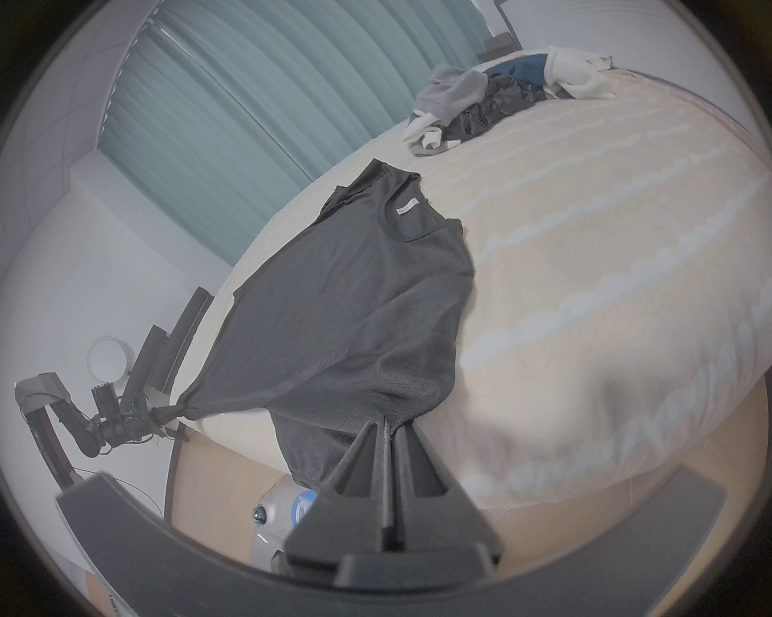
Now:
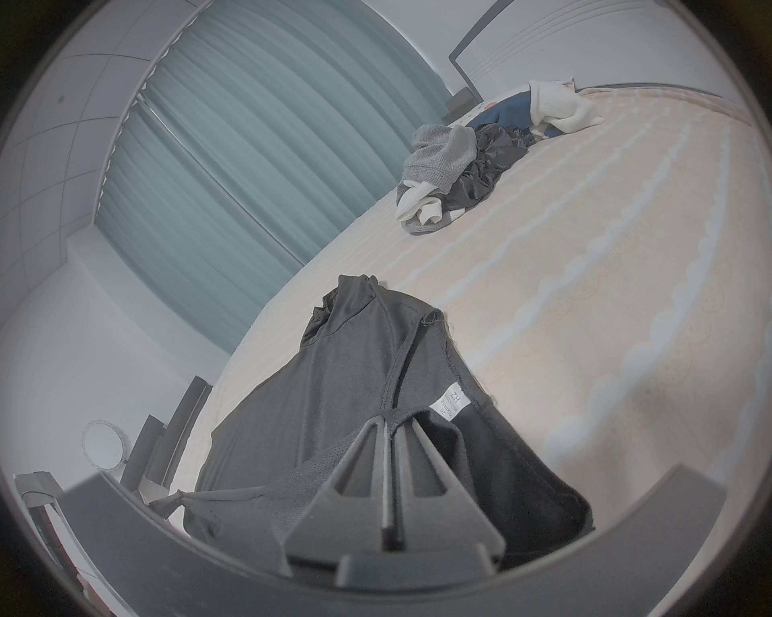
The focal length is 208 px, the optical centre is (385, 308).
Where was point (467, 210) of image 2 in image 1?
[462, 142]
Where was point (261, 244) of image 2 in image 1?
[271, 158]
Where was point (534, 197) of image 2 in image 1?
[513, 140]
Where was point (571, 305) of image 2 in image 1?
[496, 202]
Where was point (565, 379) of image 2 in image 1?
[476, 236]
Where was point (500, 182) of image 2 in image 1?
[499, 125]
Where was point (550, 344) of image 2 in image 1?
[474, 220]
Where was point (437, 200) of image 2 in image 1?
[438, 130]
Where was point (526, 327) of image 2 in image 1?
[465, 212]
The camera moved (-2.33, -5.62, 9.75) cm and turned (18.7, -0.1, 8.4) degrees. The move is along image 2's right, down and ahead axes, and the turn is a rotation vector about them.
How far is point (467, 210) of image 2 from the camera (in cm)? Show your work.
Same point in image 1: (462, 142)
Lens distortion: too large to triangulate
Estimated depth ≈ 30.1 cm
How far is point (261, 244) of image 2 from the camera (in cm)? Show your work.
Same point in image 1: (271, 158)
Lens distortion: too large to triangulate
Estimated depth ≈ 151.7 cm
